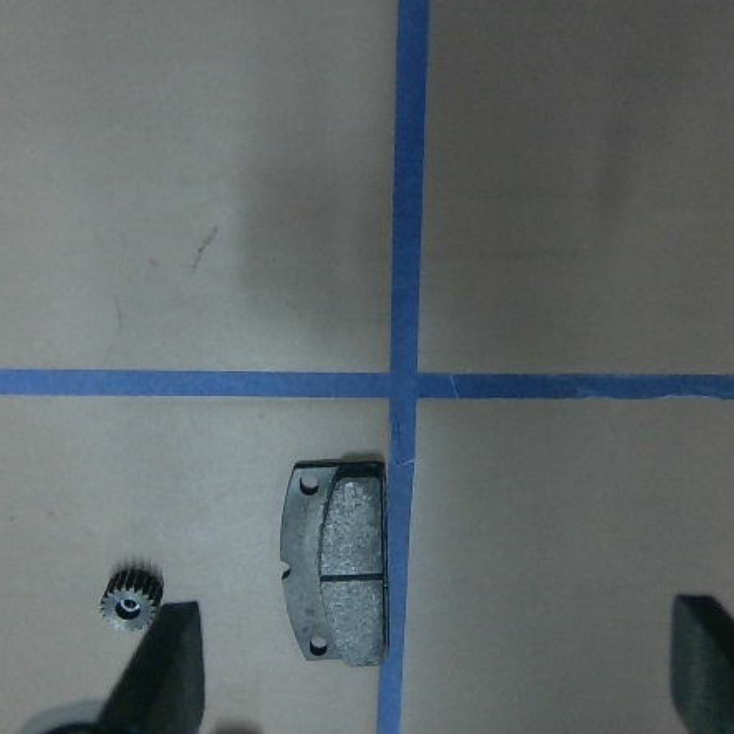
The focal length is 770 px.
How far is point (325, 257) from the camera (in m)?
0.268
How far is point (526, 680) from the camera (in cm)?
33.1
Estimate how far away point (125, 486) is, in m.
0.292
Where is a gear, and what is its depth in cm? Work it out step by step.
Location: (130, 602)
Edge pixels: (130, 569), (130, 630)
Span in the image = 630 - 569 = 61 px
Actual span ≈ 2.3 cm
Depth = focal length * actual span / span in the image = 770 * 2.3 / 61 = 29.0 cm
